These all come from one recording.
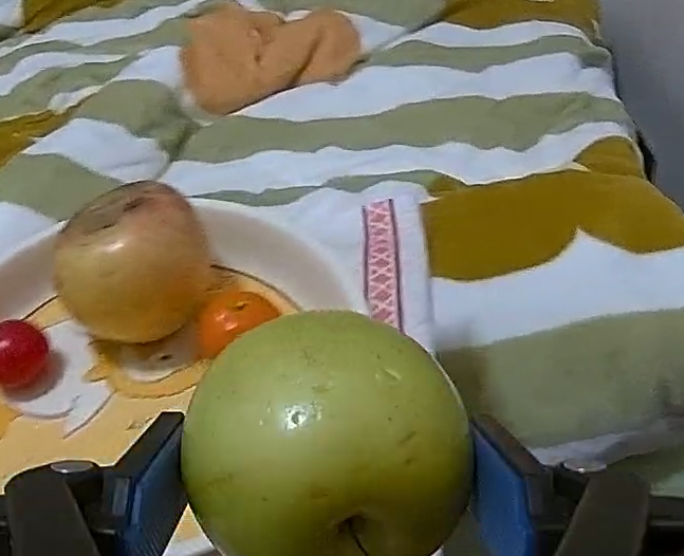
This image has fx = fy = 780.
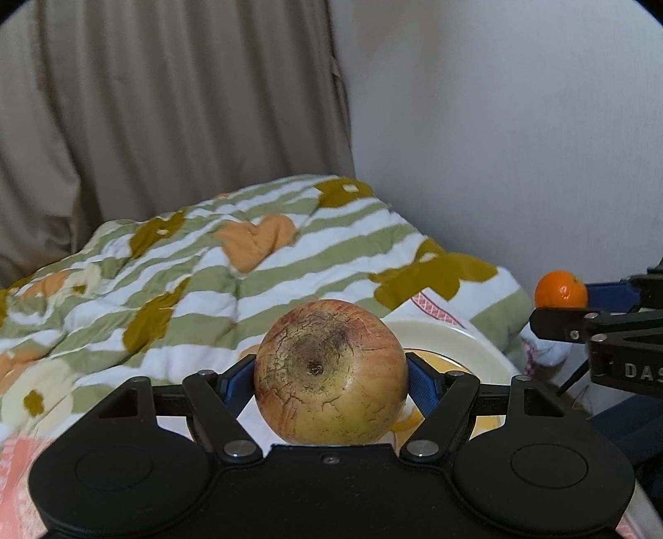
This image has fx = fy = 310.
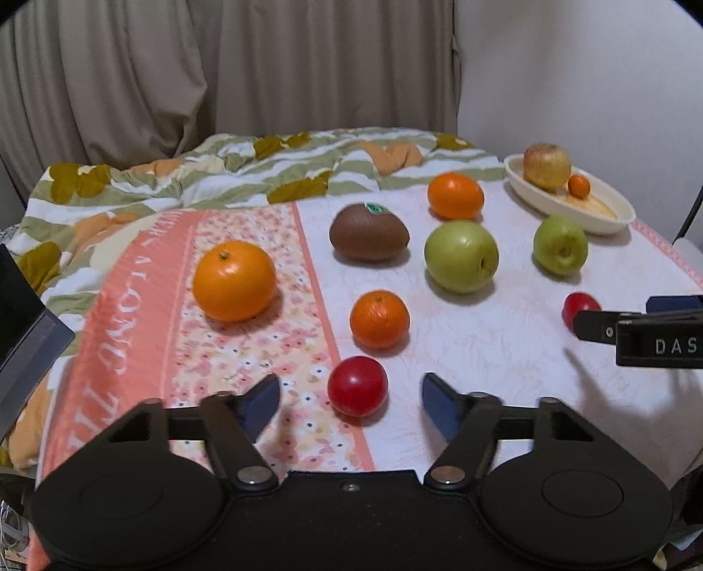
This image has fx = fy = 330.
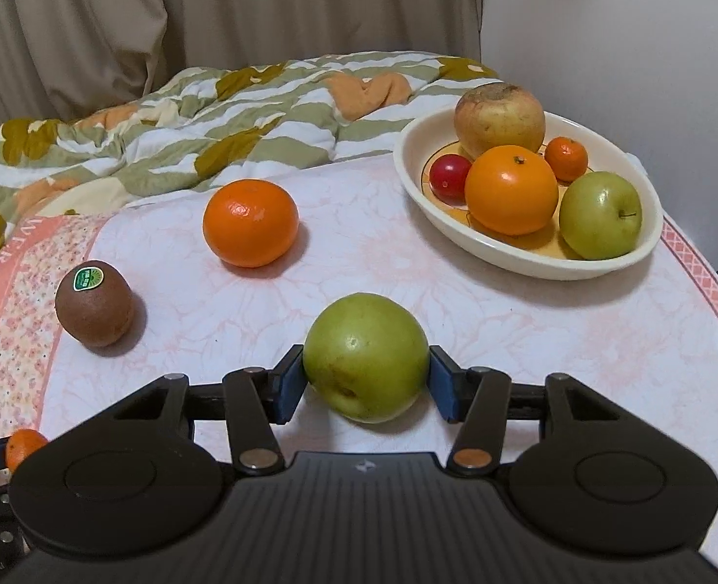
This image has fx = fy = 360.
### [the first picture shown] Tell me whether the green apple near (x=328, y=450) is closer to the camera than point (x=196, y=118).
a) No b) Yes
b

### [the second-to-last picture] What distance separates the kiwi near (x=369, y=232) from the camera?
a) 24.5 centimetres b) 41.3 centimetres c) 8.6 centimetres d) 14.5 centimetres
a

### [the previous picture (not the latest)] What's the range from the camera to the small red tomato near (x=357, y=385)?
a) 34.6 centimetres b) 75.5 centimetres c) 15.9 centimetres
c

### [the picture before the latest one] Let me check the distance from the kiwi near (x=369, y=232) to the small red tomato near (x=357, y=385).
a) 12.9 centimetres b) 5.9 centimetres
a

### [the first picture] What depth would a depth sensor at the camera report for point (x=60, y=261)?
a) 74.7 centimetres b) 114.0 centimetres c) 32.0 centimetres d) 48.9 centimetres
c

